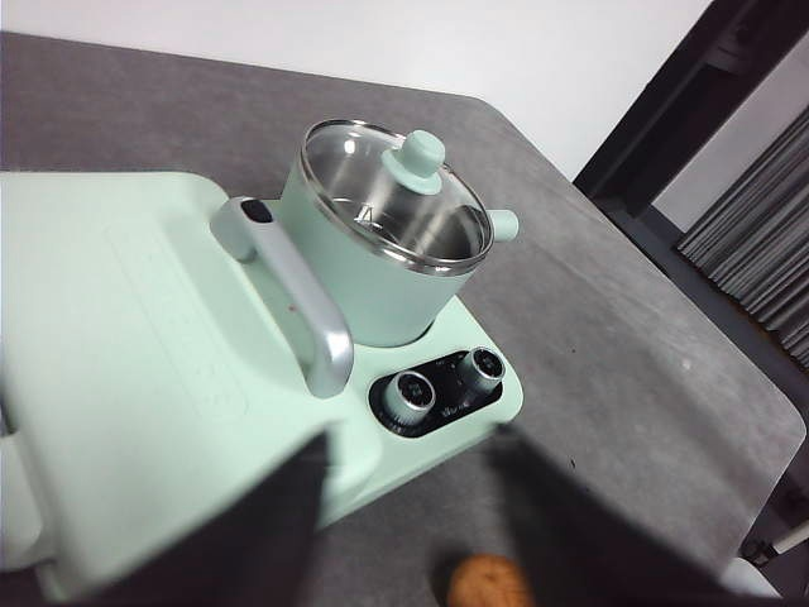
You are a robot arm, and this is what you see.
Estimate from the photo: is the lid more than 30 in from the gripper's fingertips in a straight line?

no

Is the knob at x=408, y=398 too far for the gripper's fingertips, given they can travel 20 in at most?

no

